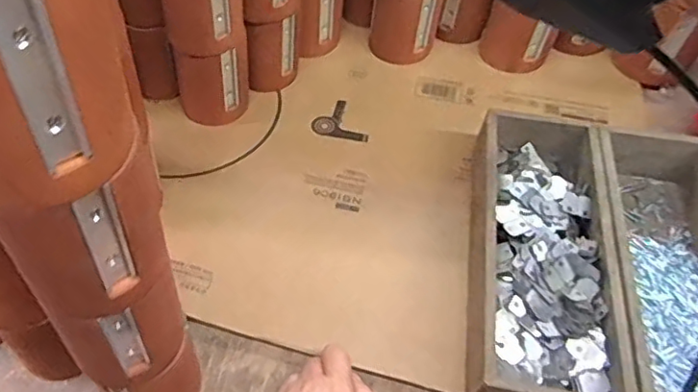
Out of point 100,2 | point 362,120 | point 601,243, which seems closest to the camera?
point 100,2

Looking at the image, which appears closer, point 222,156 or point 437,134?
point 222,156

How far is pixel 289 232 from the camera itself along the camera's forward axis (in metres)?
0.574

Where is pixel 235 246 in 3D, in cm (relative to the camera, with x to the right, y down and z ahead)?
(-11.1, 4.9, 55.4)

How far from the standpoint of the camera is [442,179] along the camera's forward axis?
646 millimetres

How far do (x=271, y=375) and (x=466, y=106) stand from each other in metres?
0.391

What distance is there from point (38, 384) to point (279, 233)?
254mm

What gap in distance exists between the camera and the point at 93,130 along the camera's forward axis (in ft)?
0.699

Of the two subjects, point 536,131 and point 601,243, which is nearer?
point 601,243

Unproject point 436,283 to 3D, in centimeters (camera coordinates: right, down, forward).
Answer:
(7.6, 8.0, 55.4)

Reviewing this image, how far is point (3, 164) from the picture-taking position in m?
0.206

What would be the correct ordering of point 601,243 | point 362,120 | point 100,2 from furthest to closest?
point 362,120 → point 601,243 → point 100,2

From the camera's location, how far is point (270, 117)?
0.668m

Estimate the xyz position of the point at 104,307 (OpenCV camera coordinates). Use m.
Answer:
(-0.131, 0.060, 0.295)

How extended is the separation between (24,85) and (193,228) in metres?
0.384

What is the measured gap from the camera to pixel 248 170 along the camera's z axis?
1.998 feet

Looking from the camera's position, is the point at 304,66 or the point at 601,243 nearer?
the point at 601,243

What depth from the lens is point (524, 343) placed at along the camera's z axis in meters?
0.473

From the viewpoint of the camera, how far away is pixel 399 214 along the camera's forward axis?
1.992 feet

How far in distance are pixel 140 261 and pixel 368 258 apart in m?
0.301

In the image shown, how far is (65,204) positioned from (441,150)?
0.494 meters

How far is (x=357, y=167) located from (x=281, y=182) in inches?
3.36

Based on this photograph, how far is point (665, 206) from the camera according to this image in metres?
0.626
